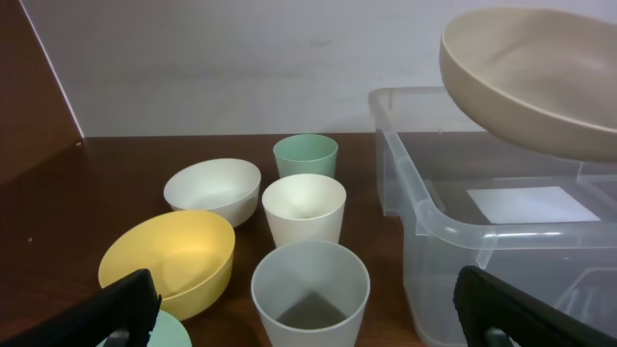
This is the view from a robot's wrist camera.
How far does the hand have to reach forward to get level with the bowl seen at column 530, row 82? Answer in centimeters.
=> 24.5
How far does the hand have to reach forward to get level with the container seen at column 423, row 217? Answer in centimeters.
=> 9.1
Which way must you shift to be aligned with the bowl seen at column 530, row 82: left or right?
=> right
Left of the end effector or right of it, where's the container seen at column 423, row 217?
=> right
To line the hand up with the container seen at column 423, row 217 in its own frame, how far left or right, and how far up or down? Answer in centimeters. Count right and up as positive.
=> (7.0, -3.6)
